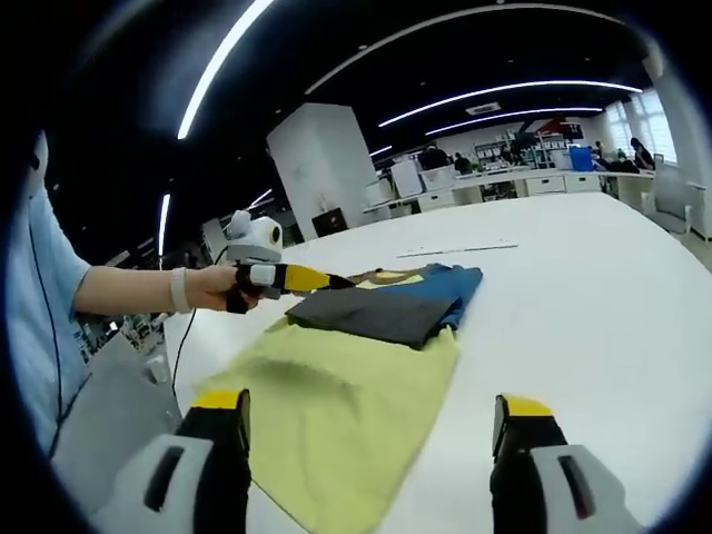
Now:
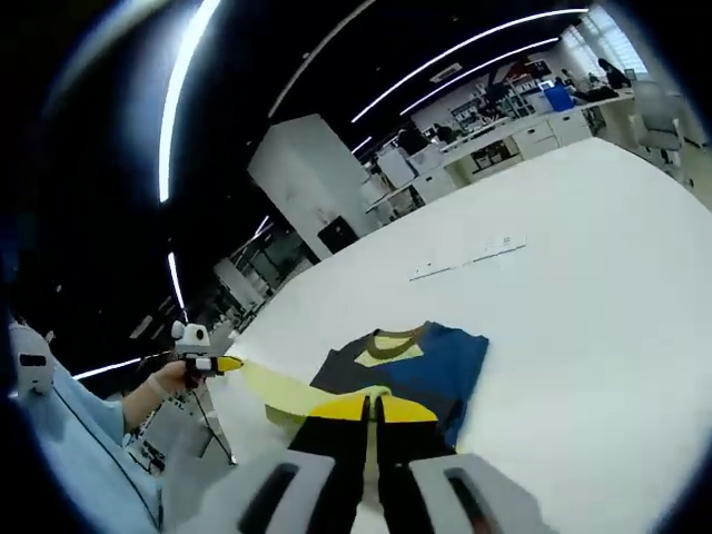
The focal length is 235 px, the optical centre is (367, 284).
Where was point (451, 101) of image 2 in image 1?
[478, 137]
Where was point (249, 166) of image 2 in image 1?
[270, 134]
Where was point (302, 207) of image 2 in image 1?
[306, 189]
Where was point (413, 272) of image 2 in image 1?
[404, 251]
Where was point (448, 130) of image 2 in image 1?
[467, 162]
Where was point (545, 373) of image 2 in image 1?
[532, 332]
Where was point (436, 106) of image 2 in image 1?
[463, 137]
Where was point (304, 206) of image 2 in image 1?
[308, 189]
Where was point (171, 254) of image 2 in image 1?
[168, 196]
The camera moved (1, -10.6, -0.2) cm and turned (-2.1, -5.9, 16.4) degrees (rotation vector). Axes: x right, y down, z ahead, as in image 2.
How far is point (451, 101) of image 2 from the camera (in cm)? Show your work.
In image 1: (478, 137)
Lens distortion: too large to triangulate
Estimated depth: about 410.2 cm
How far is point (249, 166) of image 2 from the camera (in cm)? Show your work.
In image 1: (270, 134)
Lens distortion: too large to triangulate
Estimated depth: about 296.8 cm
